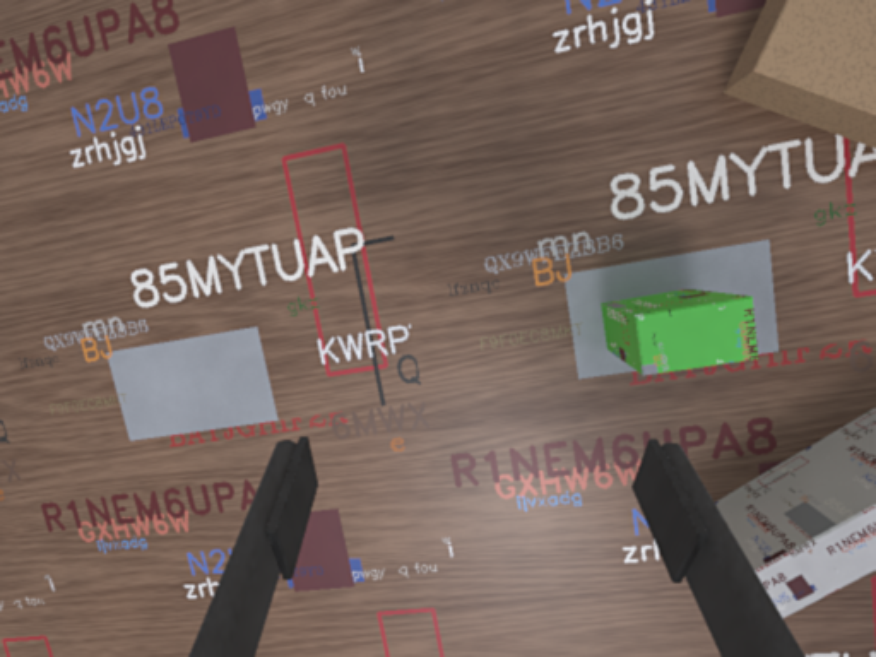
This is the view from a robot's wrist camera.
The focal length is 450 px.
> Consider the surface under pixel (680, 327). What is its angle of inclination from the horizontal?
0 degrees
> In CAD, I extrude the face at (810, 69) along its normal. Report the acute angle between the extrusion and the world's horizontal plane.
90 degrees
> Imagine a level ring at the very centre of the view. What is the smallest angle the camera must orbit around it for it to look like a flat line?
80 degrees
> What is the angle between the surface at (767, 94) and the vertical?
0 degrees
